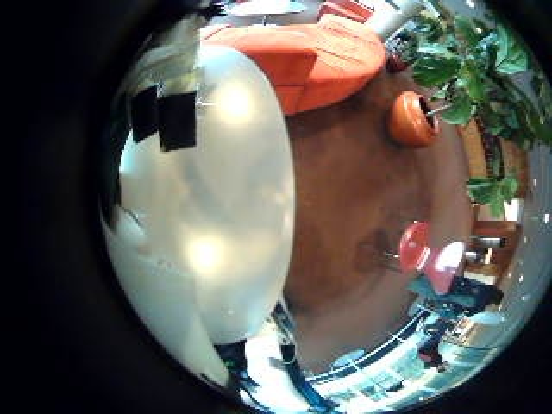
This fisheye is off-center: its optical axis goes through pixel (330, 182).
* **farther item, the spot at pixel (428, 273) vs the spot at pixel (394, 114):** The spot at pixel (394, 114).
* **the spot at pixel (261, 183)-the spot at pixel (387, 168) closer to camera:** The spot at pixel (261, 183).
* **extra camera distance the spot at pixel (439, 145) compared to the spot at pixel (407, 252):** 126 centimeters.
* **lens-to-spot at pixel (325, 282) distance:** 100 centimeters.
